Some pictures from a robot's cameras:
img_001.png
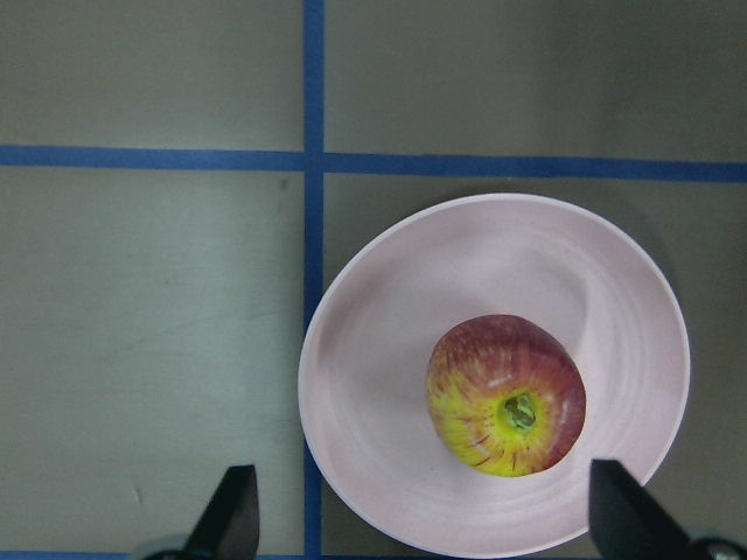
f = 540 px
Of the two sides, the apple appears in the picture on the right.
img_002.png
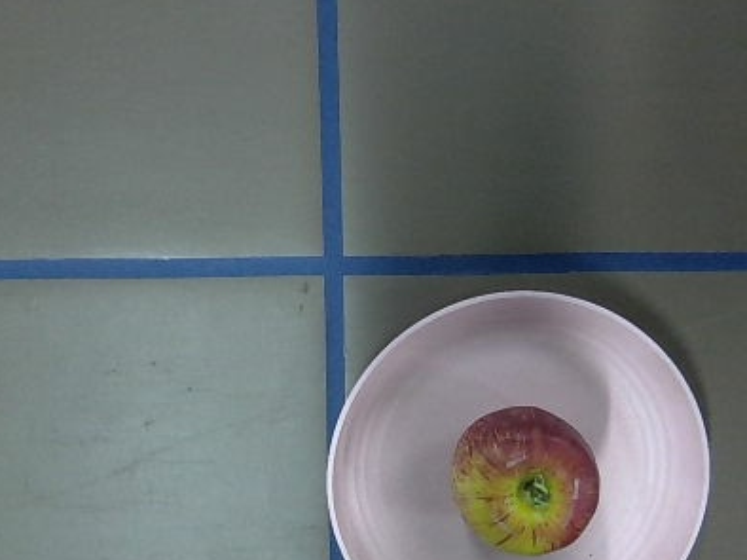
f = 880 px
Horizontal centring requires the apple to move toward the left.
